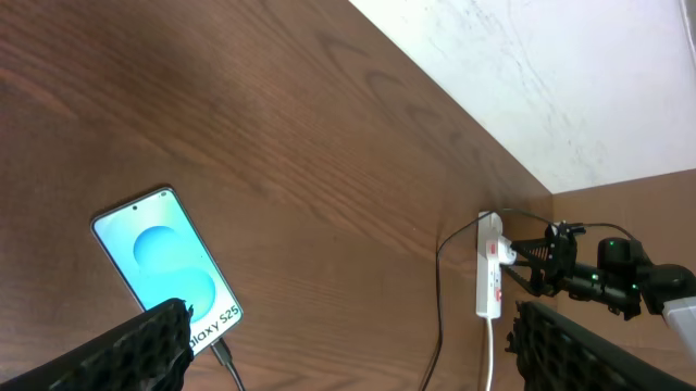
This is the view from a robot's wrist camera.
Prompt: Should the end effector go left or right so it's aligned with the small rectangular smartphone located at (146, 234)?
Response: left

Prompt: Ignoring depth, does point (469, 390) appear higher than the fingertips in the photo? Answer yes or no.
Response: no

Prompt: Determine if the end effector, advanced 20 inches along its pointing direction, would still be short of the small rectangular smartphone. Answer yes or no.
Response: no

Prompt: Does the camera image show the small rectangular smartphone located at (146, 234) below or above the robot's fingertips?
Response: above

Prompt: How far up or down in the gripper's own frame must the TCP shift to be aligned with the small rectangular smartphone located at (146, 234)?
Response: down 3.5 inches

